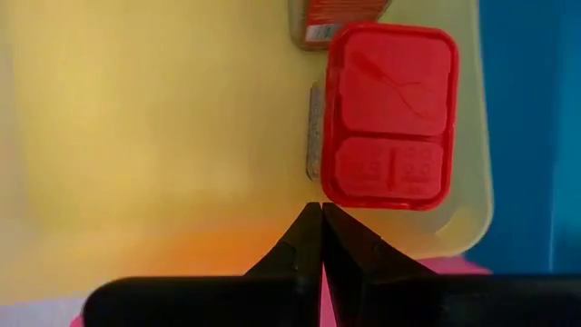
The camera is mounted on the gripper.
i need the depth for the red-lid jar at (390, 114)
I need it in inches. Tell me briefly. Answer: From the lens, the red-lid jar at (390, 114) is about 3.8 inches away.
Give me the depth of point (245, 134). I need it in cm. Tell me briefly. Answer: From the viewpoint of this photo, point (245, 134) is 18.3 centimeters away.
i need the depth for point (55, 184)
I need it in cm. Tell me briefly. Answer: From the lens, point (55, 184) is about 18.0 centimeters away.
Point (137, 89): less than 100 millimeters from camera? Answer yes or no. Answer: No.
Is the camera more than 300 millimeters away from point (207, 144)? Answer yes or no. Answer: No.
